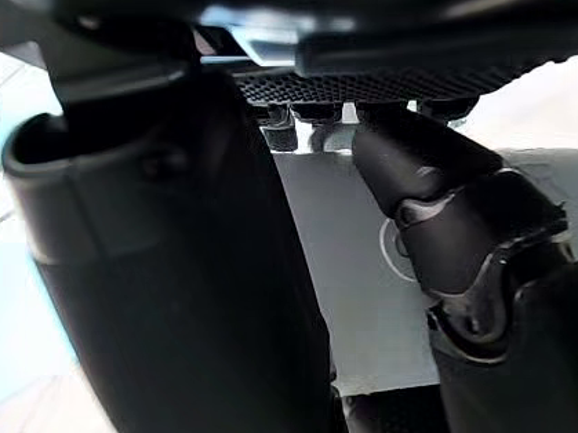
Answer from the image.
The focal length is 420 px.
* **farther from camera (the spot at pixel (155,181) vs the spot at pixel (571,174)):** The spot at pixel (571,174).
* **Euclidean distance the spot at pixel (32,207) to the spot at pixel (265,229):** 1.0 inches.
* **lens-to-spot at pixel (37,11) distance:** 2.1 inches.
